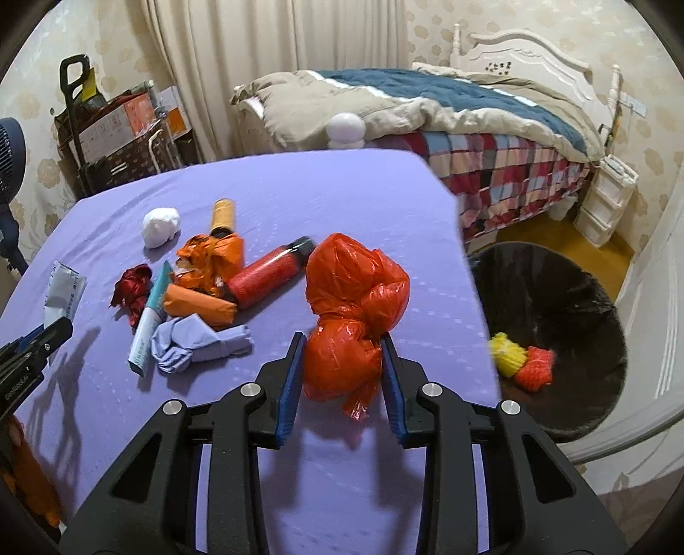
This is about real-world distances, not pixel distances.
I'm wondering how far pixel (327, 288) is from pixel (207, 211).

0.227 meters

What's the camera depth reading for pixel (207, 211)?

0.266 meters

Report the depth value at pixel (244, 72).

1.349 meters

